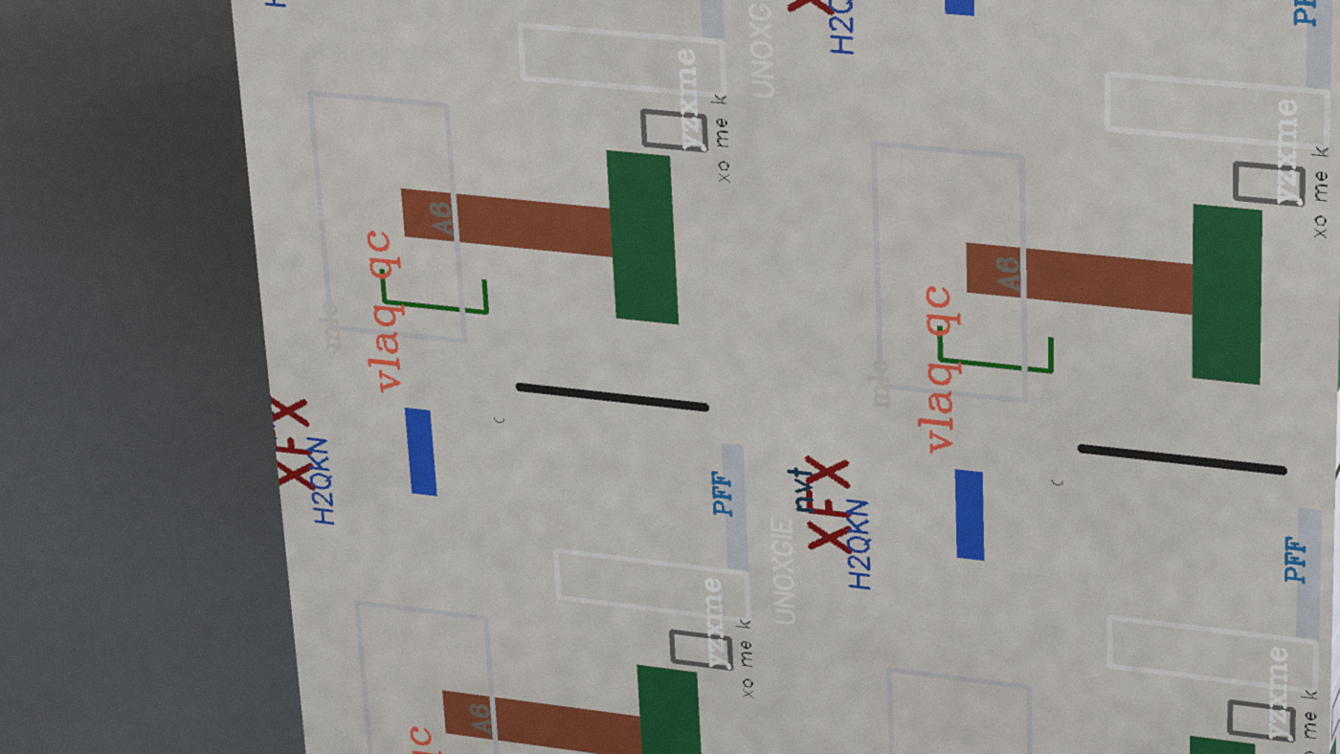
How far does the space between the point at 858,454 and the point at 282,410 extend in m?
0.11

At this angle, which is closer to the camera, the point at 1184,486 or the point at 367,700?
the point at 1184,486

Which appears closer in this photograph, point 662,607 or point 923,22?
point 923,22

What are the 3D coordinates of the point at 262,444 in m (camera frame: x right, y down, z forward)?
(-0.103, 0.017, 1.119)

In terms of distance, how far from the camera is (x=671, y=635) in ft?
2.73

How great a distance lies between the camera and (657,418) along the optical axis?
0.81 meters

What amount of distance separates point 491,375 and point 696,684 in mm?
71

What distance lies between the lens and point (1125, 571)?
793 mm

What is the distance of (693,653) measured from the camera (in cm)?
83.1

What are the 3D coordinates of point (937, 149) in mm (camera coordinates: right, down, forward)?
(46, -39, 768)

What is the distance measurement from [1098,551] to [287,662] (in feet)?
0.93

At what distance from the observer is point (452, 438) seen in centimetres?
82.7

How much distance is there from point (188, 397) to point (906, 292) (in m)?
0.40

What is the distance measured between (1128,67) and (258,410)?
432 millimetres

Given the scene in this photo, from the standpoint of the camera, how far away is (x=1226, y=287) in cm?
76.2

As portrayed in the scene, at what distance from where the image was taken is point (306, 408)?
0.83 meters

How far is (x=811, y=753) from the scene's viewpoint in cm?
83.3

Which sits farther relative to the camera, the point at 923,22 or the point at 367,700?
the point at 367,700

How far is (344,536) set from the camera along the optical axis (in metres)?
0.84

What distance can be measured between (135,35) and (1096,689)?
63.2 cm

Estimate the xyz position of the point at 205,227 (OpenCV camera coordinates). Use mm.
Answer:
(-130, -42, 1238)
